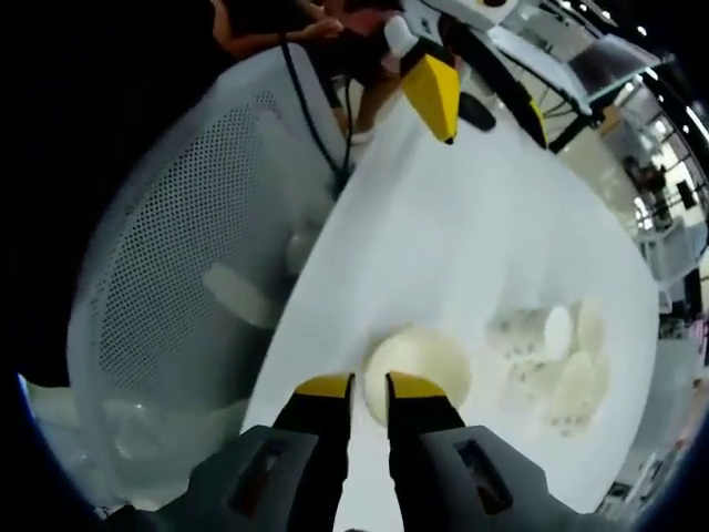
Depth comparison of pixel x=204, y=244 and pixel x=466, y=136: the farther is pixel x=466, y=136.
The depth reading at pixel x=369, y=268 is 235 mm.
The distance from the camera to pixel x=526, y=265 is 261 mm.
